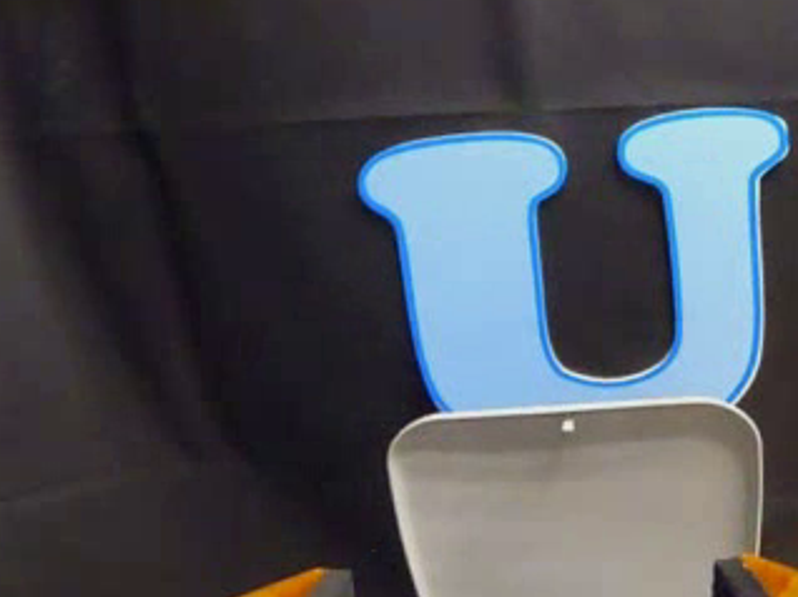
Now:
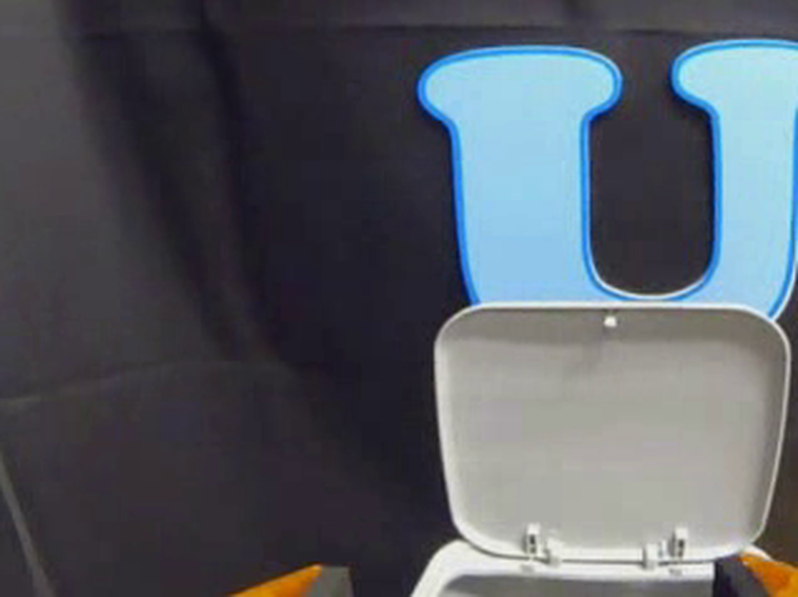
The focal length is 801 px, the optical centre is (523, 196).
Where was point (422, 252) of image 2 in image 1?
[378, 350]
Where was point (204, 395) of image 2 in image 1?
[170, 497]
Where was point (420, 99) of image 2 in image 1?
[361, 195]
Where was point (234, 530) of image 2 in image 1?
out of view
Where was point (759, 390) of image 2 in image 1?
[731, 478]
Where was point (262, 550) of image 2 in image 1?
out of view
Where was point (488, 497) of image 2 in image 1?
out of view
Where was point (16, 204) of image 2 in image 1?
out of view
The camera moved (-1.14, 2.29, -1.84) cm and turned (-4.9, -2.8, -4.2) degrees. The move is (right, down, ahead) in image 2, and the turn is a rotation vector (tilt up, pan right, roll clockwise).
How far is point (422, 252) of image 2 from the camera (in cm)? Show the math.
Match in image 1: (378, 350)
Lens distortion: too large to triangulate
Estimated depth ≈ 69.3 cm
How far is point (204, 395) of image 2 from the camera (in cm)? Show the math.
Match in image 1: (170, 497)
Lens distortion: too large to triangulate
Estimated depth ≈ 76.5 cm
